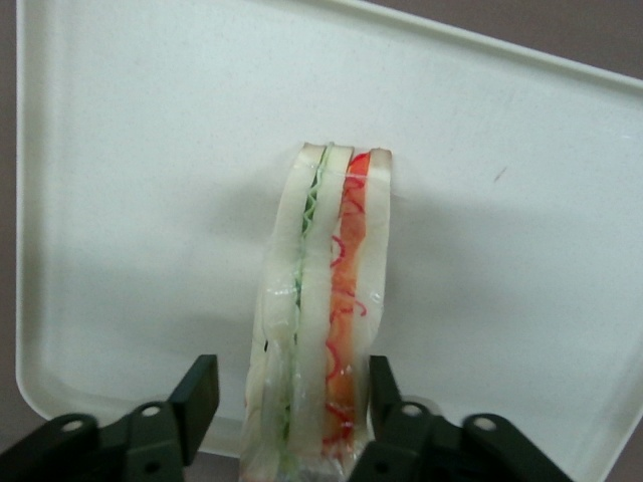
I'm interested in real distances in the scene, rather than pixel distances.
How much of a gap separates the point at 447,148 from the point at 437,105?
0.072ft

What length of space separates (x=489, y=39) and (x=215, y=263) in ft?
0.59

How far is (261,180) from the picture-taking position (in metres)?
0.21

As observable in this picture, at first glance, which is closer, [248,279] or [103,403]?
[248,279]

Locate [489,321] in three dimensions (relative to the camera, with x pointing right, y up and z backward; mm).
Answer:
(99, -45, -233)

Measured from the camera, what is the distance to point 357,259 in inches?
6.20

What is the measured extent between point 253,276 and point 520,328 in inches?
6.42

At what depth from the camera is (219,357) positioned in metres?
0.24

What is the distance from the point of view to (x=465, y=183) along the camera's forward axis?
8.21 inches

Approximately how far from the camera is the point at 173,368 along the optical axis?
0.24 meters

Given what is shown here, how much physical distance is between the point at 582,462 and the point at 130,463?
30.0 cm

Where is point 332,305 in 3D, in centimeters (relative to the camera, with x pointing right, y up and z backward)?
(0.3, -2.3, -15.1)

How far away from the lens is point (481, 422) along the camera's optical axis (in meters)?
0.10

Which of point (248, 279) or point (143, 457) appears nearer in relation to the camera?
point (143, 457)

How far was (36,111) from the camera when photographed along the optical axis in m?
0.19

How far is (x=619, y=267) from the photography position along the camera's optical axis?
224 mm

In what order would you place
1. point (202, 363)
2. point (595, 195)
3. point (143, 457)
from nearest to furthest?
point (143, 457) < point (202, 363) < point (595, 195)

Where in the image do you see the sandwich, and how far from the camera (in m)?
[320,321], 0.150 m
